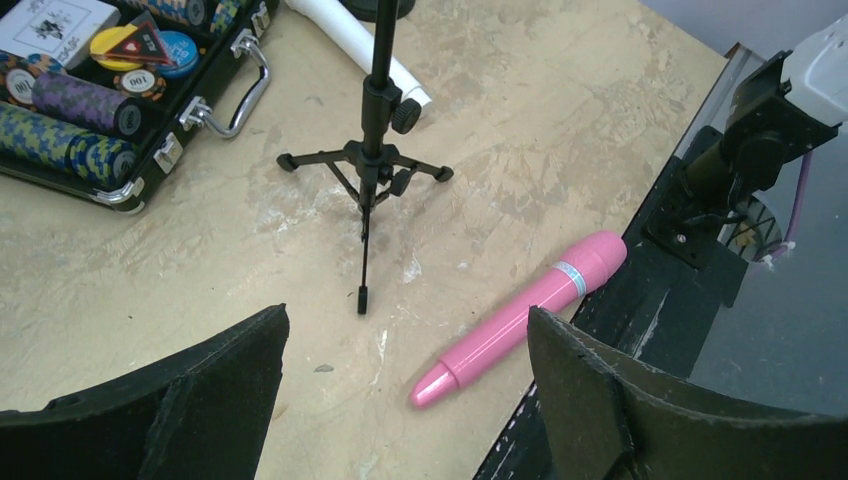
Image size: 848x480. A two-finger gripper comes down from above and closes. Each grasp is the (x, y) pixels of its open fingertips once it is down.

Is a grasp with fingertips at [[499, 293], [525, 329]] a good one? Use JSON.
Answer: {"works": true}

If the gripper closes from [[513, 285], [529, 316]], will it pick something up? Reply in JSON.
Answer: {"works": true}

